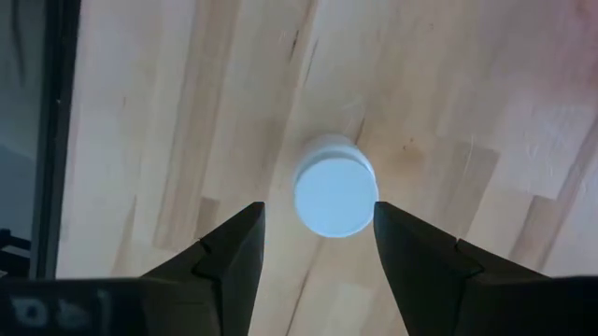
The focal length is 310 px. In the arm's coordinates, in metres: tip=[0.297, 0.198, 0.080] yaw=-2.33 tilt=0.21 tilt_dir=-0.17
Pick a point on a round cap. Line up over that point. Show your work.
Round cap: pixel (334, 185)
Where the gripper would land: (327, 204)
Gap right in the image: about 0.003 m
Gap up in the image: about 0.008 m
Image right, in the arm's axes = (cos(yaw), sin(yaw)) = (cos(-2.33), sin(-2.33)) = (-0.688, -0.725)
Image up, in the arm's axes = (-sin(yaw), cos(yaw)) = (0.725, -0.688)
Move = gap right * image right + gap up * image up = 0.003 * (-0.688, -0.725) + 0.008 * (0.725, -0.688) = (0.004, -0.008) m
Target = tip + move = (0.297, 0.198) + (0.004, -0.008) = (0.301, 0.190) m
Length of the move = sqrt(0.004^2 + (-0.008)^2) = 0.009 m
Already lined up (within 0.02 m)? 0.009 < 0.02, so yes
